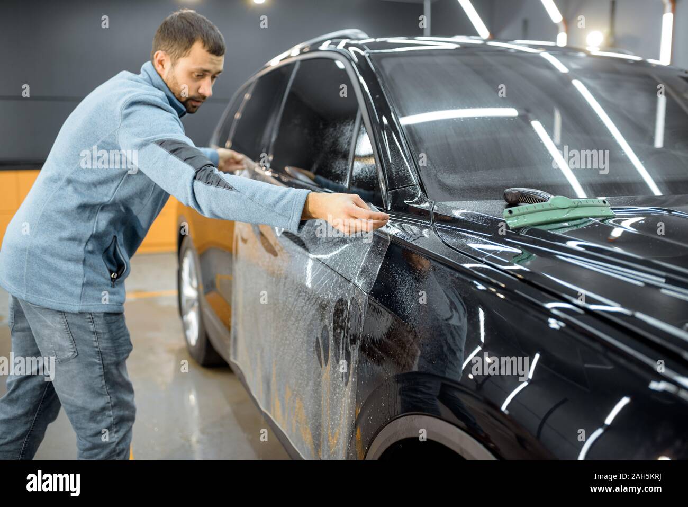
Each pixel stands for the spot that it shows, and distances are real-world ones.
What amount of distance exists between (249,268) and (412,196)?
2.81 feet

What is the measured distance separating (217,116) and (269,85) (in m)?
5.40

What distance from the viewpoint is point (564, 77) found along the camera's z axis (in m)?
1.94

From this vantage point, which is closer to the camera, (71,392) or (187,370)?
(71,392)

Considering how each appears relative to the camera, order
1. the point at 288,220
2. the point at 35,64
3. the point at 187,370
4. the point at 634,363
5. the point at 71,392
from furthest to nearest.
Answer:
the point at 35,64 → the point at 187,370 → the point at 71,392 → the point at 288,220 → the point at 634,363

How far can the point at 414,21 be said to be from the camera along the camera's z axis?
8.27 m

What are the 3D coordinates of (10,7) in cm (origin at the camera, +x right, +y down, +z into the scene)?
(-376, -277, 720)

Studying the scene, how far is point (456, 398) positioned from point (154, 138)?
891 mm

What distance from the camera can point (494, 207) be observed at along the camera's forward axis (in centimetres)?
147

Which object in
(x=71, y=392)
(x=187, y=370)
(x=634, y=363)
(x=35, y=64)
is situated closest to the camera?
(x=634, y=363)

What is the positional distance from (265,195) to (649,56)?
16.6 feet

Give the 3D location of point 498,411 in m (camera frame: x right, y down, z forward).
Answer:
(0.24, 0.25, 1.00)

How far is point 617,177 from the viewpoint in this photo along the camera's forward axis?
1654mm

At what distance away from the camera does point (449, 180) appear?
5.22 feet

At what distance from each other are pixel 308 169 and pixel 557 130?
0.77 meters

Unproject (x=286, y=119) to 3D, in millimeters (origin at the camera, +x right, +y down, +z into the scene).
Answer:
(-214, -499, 2383)

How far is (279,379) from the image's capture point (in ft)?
6.33

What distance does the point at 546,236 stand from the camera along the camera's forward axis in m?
1.25

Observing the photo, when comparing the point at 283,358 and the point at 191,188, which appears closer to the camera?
the point at 191,188

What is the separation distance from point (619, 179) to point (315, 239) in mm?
816

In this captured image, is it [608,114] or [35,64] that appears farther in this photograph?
[35,64]

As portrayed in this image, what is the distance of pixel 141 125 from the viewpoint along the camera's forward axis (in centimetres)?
151

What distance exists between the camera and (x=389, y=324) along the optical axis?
1328 mm
